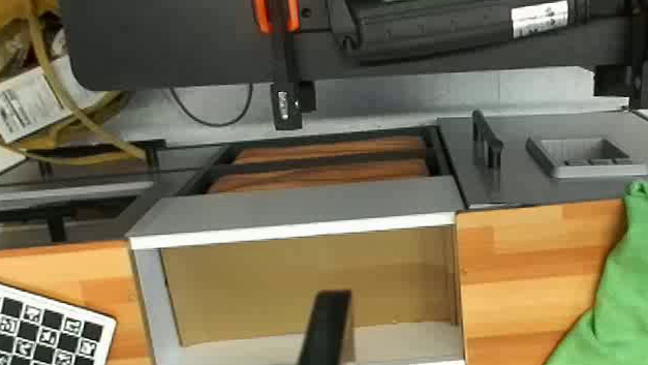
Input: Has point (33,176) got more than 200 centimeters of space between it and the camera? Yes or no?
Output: no
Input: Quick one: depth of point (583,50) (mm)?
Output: 722 millimeters
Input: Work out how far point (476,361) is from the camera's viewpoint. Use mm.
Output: 757 millimeters
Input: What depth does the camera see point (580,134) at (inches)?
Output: 38.8 inches
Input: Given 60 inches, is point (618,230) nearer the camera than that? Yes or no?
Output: yes
